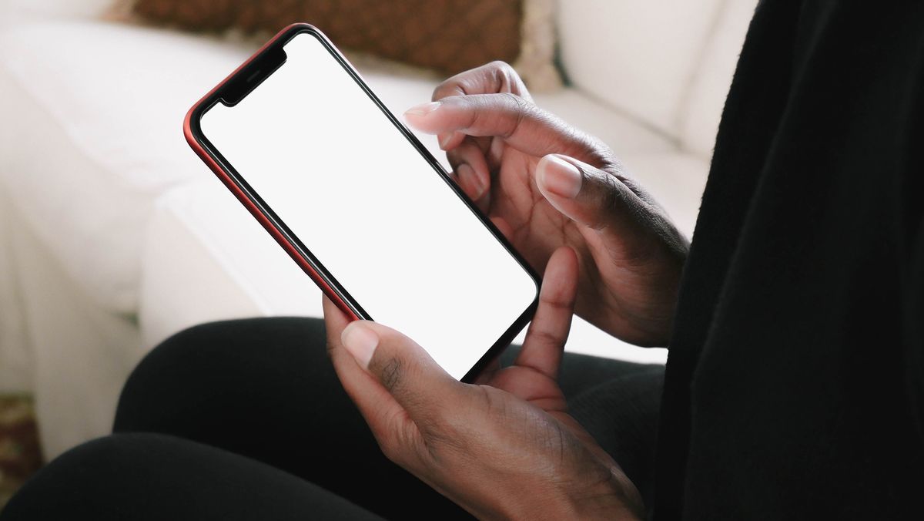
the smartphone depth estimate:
45.7cm
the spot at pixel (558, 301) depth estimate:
46.1cm
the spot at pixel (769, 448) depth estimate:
33.3cm
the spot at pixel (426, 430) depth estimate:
40.1cm
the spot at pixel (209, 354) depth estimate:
48.1cm
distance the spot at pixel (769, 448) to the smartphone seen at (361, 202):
18.9cm
